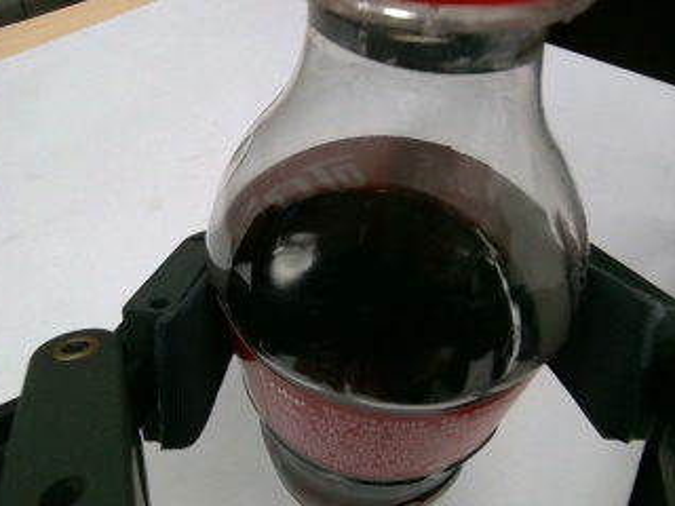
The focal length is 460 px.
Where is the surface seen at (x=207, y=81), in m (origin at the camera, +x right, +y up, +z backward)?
(-0.101, 0.135, -0.361)

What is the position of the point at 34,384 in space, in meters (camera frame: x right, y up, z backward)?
(-0.042, -0.018, -0.065)

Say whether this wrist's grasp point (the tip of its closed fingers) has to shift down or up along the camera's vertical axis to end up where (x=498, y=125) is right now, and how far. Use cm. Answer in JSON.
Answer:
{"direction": "up", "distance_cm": 2.0}

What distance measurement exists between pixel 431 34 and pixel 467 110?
12 millimetres

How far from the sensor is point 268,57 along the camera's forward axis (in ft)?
1.28

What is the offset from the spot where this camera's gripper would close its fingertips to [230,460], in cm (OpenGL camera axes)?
(-5.6, -8.3, -7.6)

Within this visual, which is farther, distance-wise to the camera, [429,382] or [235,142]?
[235,142]

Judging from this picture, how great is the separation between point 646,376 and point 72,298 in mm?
241

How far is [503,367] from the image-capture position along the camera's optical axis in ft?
0.24

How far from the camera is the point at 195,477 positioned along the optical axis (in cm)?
18.2

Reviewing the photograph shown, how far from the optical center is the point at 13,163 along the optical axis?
0.29 meters

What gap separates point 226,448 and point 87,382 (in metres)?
0.14

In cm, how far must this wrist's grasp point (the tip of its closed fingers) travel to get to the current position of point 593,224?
22.9

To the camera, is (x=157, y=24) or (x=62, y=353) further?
(x=157, y=24)

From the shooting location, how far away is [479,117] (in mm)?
61

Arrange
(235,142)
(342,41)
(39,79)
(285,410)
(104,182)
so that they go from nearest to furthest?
(342,41), (285,410), (104,182), (235,142), (39,79)

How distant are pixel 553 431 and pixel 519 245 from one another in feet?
0.56

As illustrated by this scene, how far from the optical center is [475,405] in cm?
7.4

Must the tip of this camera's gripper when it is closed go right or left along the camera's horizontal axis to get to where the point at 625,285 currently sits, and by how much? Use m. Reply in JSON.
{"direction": "right", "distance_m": 0.039}

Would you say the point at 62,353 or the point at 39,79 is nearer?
the point at 62,353

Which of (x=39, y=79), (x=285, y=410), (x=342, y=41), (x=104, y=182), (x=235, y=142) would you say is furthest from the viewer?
(x=39, y=79)

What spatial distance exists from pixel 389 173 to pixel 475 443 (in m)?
0.06

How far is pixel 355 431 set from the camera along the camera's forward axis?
3.02 inches

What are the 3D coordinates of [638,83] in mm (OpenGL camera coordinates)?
(269, 152, -400)

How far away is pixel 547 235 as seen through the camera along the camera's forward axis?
0.230ft

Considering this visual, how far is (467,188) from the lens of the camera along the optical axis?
0.214 ft

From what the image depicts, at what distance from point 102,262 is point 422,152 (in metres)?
0.23
